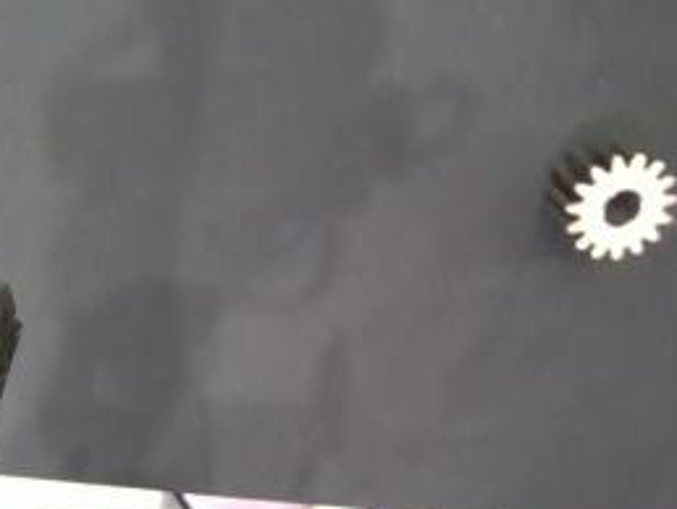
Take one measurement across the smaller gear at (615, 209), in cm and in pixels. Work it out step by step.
True size ~ 4.0 cm
Edges: (605, 154), (624, 254)
Size in pixels = sqrt((624 - 605)**2 + (254 - 154)**2) = 102 px
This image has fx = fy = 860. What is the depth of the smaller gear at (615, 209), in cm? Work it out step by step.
Distance from the camera = focal length * true size / size in pixels = 860 * 4.0 / 102 = 33.7 cm
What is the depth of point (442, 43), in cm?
30.9
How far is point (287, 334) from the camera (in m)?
0.36
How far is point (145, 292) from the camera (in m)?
0.35
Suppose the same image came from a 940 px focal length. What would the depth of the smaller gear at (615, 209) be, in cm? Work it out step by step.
Distance from the camera = focal length * true size / size in pixels = 940 * 4.0 / 102 = 36.9 cm
